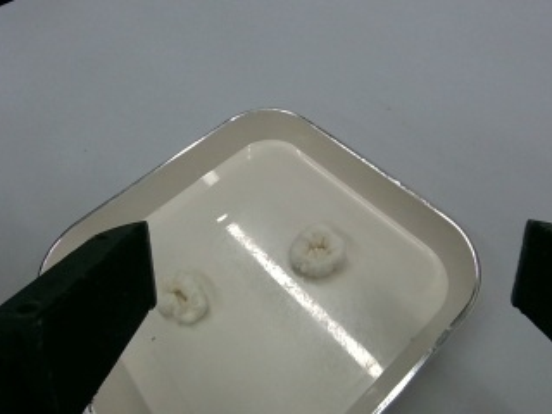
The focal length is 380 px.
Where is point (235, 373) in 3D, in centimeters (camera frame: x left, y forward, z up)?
(1.6, 14.8, -6.5)

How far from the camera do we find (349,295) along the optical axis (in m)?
0.158

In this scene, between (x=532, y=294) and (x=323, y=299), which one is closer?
(x=532, y=294)

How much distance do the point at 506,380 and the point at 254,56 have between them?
246mm

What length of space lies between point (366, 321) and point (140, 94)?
0.218 metres

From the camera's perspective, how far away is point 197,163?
0.676 ft

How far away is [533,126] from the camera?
0.641ft

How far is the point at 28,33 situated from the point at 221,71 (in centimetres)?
20.9

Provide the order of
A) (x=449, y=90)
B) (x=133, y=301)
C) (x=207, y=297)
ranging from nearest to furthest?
1. (x=133, y=301)
2. (x=207, y=297)
3. (x=449, y=90)

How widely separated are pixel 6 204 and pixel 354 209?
0.202m

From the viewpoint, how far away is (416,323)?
0.479ft

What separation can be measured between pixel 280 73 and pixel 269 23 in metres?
0.067

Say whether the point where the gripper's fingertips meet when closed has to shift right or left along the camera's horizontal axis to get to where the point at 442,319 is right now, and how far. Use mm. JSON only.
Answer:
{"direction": "right", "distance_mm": 47}

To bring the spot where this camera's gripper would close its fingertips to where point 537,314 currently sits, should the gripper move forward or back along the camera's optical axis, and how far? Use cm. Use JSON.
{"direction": "back", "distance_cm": 3.0}

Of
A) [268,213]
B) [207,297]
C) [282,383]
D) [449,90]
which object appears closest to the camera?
[282,383]

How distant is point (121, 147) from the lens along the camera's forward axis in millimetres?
240

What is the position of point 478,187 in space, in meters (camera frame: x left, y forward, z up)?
(-0.101, 0.180, 0.010)

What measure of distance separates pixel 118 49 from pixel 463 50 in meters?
0.262

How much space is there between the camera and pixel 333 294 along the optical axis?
0.522ft

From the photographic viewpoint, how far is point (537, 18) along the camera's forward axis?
247mm

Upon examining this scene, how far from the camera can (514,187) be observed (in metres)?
0.176

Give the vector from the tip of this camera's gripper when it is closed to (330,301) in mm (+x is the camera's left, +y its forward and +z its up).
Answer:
(-8, 46, -33)

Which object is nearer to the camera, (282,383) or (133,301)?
(133,301)

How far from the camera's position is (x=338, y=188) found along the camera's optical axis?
0.190 meters

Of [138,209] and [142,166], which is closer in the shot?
[138,209]

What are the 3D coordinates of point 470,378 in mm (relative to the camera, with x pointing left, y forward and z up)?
(-72, 134, -64)

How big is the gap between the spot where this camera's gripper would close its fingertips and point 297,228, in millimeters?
70
